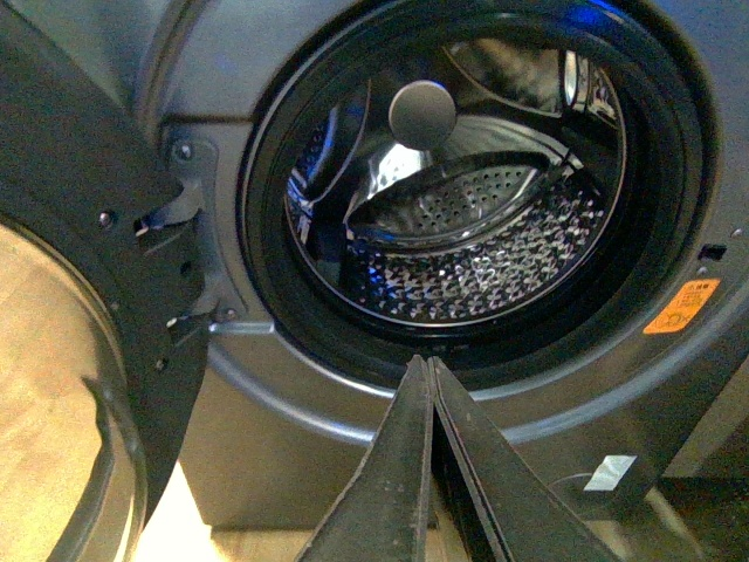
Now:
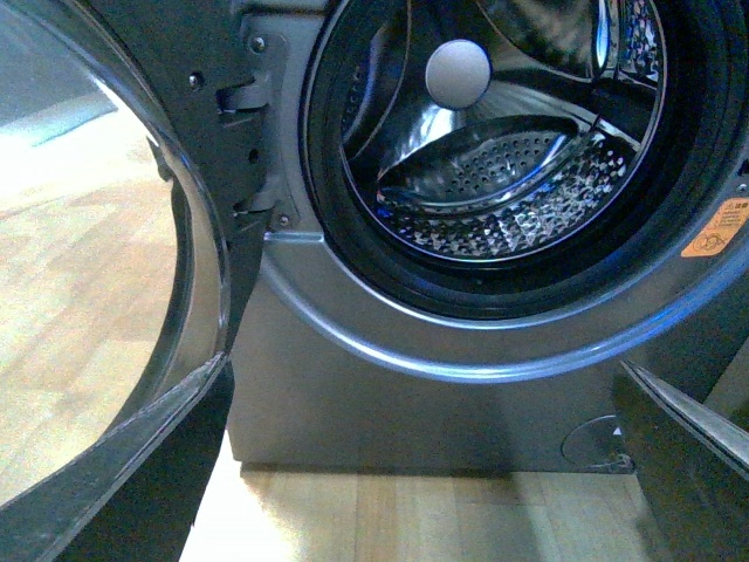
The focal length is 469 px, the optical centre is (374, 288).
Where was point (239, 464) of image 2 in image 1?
[209, 527]
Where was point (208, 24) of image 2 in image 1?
[117, 157]
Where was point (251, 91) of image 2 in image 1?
[178, 203]
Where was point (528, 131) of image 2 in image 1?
[498, 166]
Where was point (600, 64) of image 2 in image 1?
[569, 99]
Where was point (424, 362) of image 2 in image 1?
hidden
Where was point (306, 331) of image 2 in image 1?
[263, 413]
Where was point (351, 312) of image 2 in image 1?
[309, 393]
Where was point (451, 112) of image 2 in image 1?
[418, 152]
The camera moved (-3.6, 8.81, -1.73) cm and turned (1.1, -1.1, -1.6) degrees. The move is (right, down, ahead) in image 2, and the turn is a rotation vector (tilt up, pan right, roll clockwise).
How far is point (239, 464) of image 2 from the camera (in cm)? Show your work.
Same point in image 1: (209, 527)
Lens distortion: small
Corrected for the turn = (209, 527) rotated by (-1.1, 1.1, 1.6) degrees = (211, 532)
Parallax in y = 532 − 464 = 68 px
Pixels from centre = 532 − 288 = 244 px
Depth = (focal length × move down − pixels from centre × move ahead) ÷ parallax = (469 × 8.81 − 244 × (-1.73)) ÷ 68 = (4131.89 − (-422.12)) ÷ 68 = 4554.01 ÷ 68 = 67.0 cm
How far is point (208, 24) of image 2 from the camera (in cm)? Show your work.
Same point in image 1: (117, 157)
Lens distortion: small
Corrected for the turn = (117, 157) rotated by (-1.1, 1.1, 1.6) degrees = (133, 161)
Parallax in y = 161 − 24 = 137 px
Pixels from centre = 161 − 288 = -127 px
Depth = (focal length × move down − pixels from centre × move ahead) ÷ parallax = (469 × 8.81 − (-127) × (-1.73)) ÷ 137 = (4131.89 − 219.71) ÷ 137 = 3912.18 ÷ 137 = 28.6 cm
